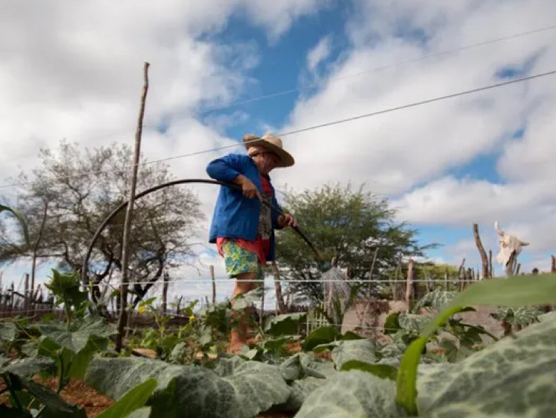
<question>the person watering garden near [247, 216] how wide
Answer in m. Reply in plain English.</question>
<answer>Looks like 0.57 m.</answer>
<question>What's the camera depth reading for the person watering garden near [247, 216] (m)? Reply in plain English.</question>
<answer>About 3.93 m from the camera.</answer>
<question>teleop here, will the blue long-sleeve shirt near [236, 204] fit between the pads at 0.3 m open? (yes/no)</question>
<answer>No.</answer>
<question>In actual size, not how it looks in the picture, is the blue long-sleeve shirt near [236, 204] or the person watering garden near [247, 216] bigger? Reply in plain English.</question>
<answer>The person watering garden, by longest dimension.</answer>
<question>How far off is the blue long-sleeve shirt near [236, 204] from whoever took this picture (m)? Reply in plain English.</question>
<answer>3.91 m or so.</answer>
